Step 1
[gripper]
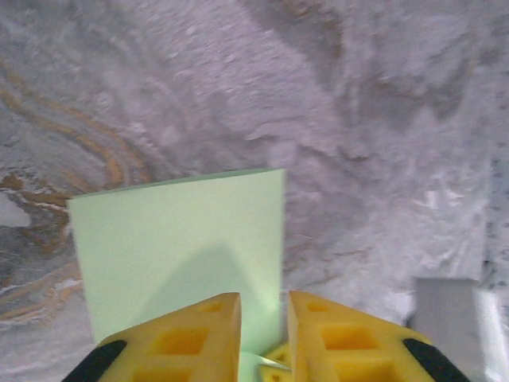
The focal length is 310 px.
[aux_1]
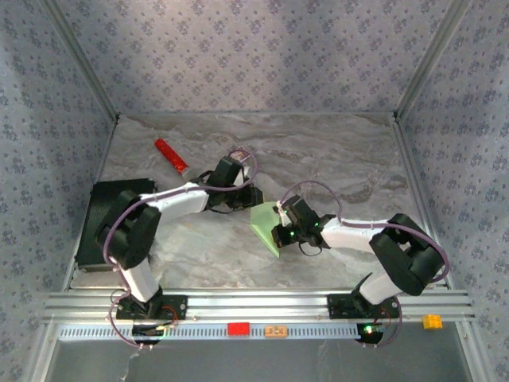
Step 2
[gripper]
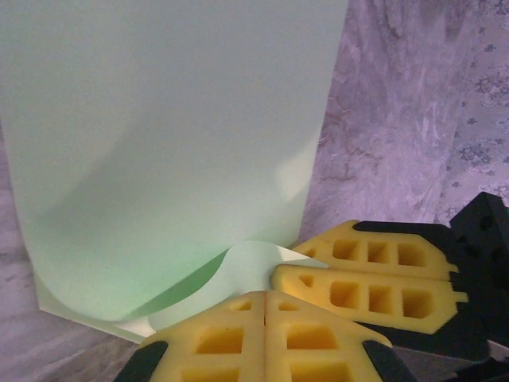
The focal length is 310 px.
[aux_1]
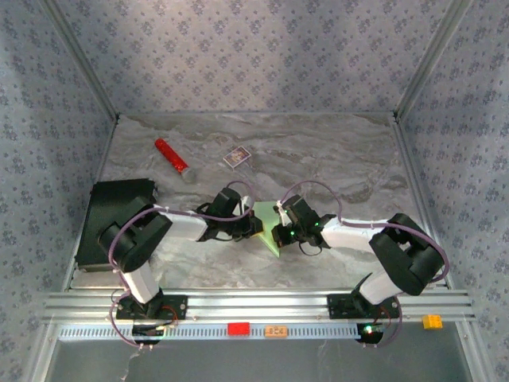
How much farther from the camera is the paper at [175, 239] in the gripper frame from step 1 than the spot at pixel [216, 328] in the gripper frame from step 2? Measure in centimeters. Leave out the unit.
7.0

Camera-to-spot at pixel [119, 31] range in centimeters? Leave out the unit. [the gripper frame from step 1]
11.6

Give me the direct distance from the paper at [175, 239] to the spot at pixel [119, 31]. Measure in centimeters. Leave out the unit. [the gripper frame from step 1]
8.6

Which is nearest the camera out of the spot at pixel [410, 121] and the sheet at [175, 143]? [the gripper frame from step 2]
sheet at [175, 143]

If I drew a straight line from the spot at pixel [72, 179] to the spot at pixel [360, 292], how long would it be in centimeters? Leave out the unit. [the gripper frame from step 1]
23.0

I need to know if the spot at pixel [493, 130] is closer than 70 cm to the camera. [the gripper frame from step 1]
Yes

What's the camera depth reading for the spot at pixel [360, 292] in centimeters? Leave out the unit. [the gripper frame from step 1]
25.9

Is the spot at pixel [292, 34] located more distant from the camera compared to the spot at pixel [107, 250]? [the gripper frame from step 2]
Yes

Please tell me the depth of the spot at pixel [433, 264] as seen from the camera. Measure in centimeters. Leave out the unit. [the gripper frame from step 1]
36.3

